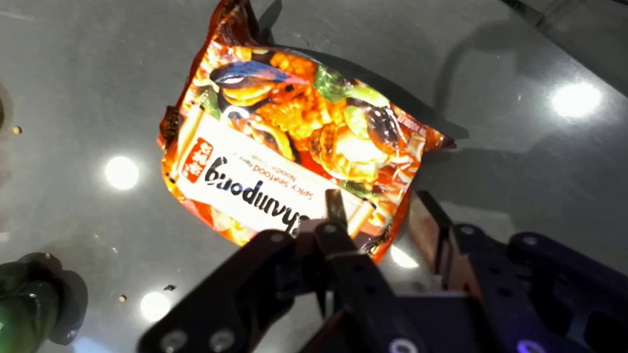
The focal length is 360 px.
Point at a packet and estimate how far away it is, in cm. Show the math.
Position in the image: (280, 131)
Edge pixels: (186, 84), (397, 229)
Apparent span = √((397 - 186)² + (229 - 84)²) = 256 px
Real span ≈ 15.4 cm
Depth = focal length × real span / apparent span = 360 × 15.4 / 256 = 21.7 cm
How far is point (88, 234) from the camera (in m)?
0.307
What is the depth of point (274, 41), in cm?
24.3
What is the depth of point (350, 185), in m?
0.213
